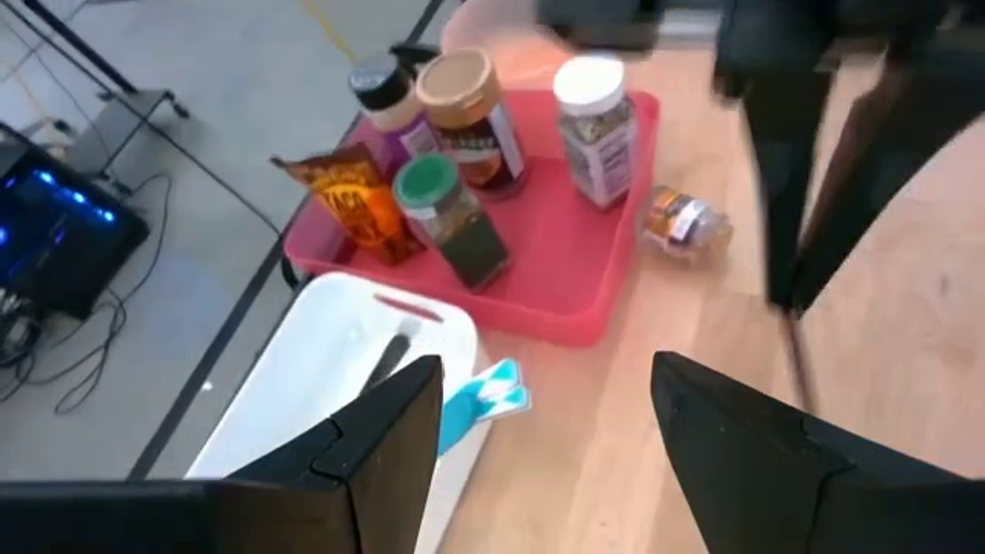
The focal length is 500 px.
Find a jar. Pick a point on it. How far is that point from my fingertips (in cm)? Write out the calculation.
Where the fingertips would meet: pixel (542, 369), depth: about 11.0 cm
Jar: pixel (439, 205), depth: about 30.6 cm
Ahead = object depth - fingertip depth = 30.6 - 11.0 = 19.6 cm
Right of the fingertips: about -4.5 cm
Down from the fingertips: about -6.6 cm
Total distance = sqrt(ahead^2 + right^2 + down^2) = sqrt(19.6^2 + (-4.5)^2 + (-6.6)^2) = 21.2 cm
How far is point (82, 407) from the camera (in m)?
1.687
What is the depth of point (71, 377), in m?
1.774
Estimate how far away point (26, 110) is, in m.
2.810
